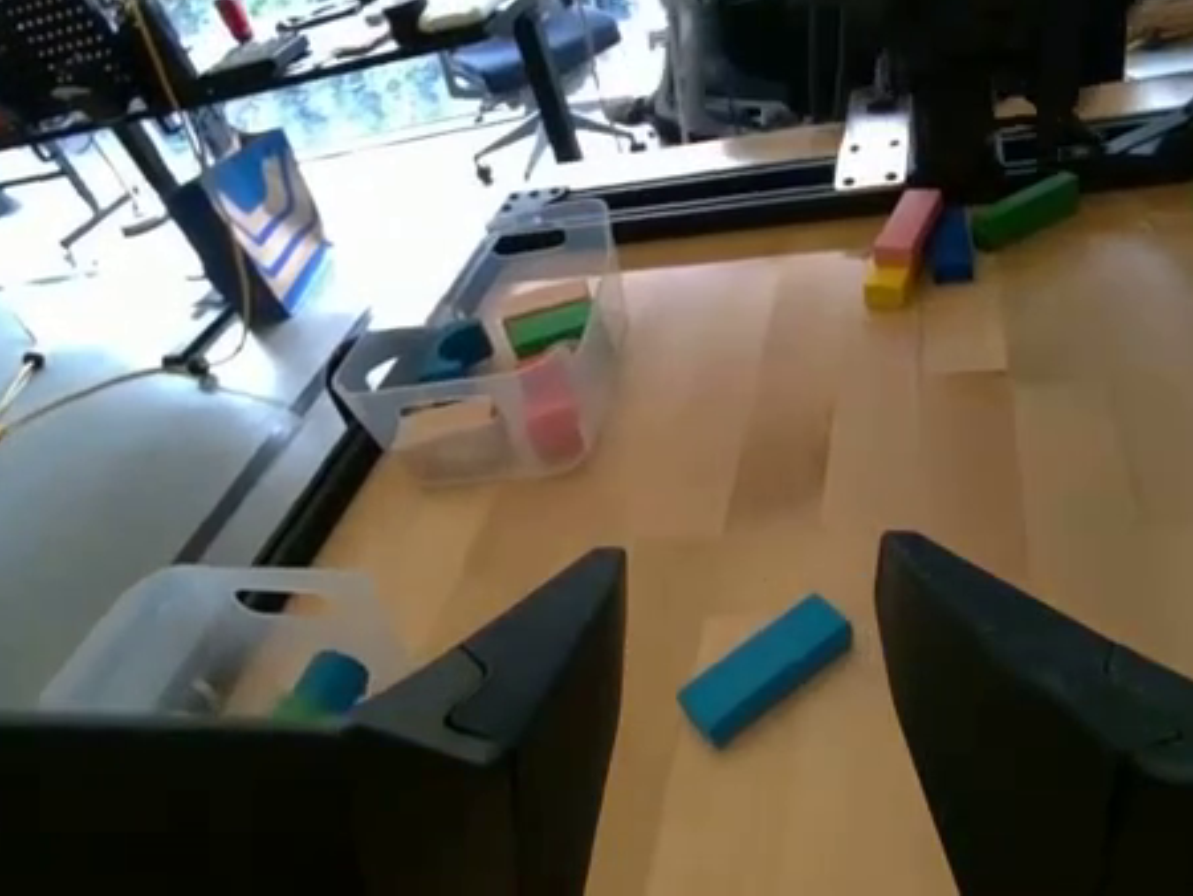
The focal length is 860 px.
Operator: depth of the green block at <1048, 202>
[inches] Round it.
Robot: about 22 inches
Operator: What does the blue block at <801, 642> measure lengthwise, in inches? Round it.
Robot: about 3 inches
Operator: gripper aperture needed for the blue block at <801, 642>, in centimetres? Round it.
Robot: about 3 centimetres
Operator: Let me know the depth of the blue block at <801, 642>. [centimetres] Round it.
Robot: about 36 centimetres
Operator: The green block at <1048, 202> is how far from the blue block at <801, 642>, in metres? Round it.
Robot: about 0.37 metres
